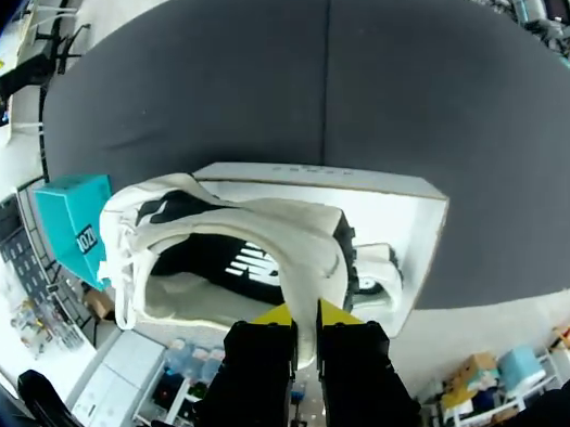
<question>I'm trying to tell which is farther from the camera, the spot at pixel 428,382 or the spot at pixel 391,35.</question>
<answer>My answer is the spot at pixel 428,382.</answer>
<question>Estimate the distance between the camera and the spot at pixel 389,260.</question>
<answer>It's 367 millimetres away.</answer>
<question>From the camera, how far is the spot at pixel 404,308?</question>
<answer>Roughly 340 millimetres from the viewpoint.</answer>
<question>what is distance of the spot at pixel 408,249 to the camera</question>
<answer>Close to 367 millimetres.</answer>
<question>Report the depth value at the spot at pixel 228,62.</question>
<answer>Somewhere near 328 millimetres.</answer>
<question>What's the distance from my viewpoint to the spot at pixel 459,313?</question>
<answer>About 1336 millimetres from the camera.</answer>
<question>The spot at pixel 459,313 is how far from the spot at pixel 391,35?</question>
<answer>Around 1994 millimetres.</answer>
